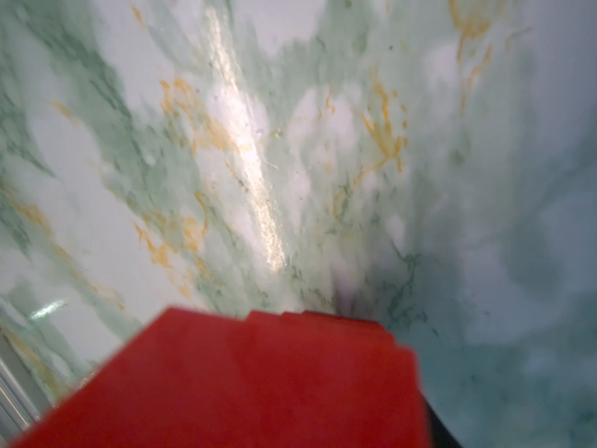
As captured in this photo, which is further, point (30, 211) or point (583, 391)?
point (30, 211)

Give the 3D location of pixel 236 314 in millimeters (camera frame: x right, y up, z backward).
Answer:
(-27, -38, -116)

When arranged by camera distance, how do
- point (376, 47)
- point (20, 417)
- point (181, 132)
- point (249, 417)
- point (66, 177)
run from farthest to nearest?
point (20, 417) > point (66, 177) > point (181, 132) > point (376, 47) > point (249, 417)

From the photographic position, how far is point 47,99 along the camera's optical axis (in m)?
0.103

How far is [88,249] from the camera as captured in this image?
0.127 metres

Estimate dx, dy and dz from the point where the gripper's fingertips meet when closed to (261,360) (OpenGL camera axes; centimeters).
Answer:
(-1.7, 2.1, 3.9)

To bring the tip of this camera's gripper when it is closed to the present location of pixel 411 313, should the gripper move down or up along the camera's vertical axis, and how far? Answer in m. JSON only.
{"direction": "up", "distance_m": 0.018}

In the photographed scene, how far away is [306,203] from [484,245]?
2.34 inches

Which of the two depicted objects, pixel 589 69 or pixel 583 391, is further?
pixel 583 391

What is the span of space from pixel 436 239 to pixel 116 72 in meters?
0.122

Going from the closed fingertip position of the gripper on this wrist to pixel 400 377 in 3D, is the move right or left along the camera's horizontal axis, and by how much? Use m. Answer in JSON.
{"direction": "right", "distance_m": 0.016}

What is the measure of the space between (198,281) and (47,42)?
0.096m

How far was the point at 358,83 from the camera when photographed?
7.1cm

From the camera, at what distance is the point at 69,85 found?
0.322 feet

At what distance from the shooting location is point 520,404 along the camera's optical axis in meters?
0.091

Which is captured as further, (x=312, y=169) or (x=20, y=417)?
(x=20, y=417)

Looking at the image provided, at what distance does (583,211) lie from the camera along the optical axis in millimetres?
65

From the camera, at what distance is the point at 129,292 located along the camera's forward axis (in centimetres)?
13.0

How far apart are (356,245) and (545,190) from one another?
0.057 metres

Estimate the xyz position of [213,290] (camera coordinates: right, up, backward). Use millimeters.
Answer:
(-37, -27, -114)

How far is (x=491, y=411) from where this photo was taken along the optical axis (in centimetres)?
9.6

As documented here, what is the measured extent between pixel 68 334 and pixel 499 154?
0.734 feet

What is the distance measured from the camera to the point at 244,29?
2.94 inches

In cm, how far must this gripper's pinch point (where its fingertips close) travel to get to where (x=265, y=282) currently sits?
3.5

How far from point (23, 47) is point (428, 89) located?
0.463 ft

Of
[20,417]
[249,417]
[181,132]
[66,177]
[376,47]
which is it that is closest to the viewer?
[249,417]

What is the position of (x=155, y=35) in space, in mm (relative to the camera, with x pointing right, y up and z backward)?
(-45, 56, -83)
